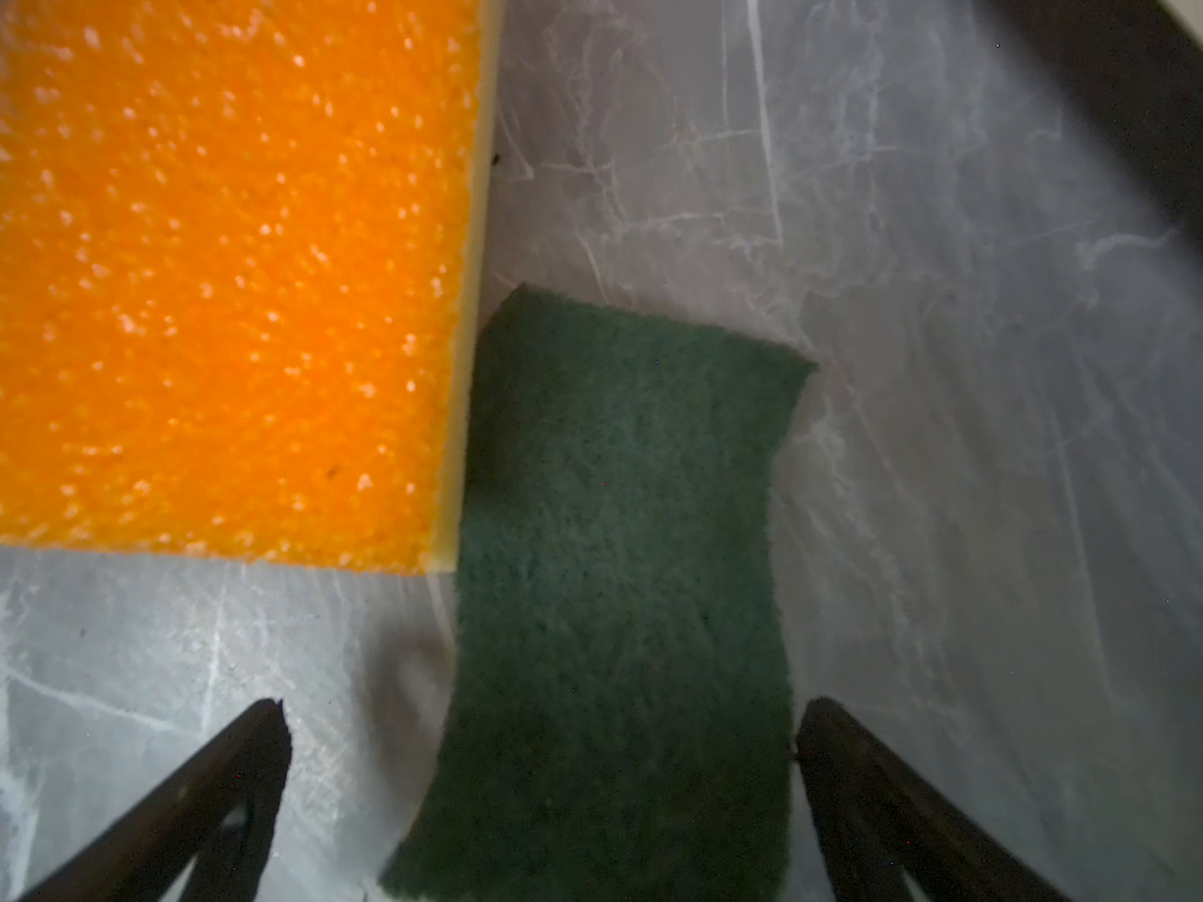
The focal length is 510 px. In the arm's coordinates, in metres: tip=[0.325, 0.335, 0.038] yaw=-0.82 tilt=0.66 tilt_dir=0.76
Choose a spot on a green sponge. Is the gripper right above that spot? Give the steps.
Green sponge: pixel (618, 585)
Where the gripper would land: (544, 726)
Offset right in the picture ≈ 0.015 m
Offset up in the picture ≈ 0.023 m
Picture right, in the arm's axes = (cos(yaw), sin(yaw)) = (cos(-0.82), sin(-0.82)) = (0.682, -0.731)
Picture up, in the arm's axes = (-sin(yaw), cos(yaw)) = (0.731, 0.682)
Move = offset right · picture right + offset up · picture up = 0.015 · (0.682, -0.731) + 0.023 · (0.731, 0.682) = (0.027, 0.005) m
New position = tip + move = (0.325, 0.335) + (0.027, 0.005) = (0.352, 0.340) m
Distance to move = √(0.027² + 0.005²) = 0.027 m
Lined up (within 0.02 m)? 0.027 ≥ 0.02, so no
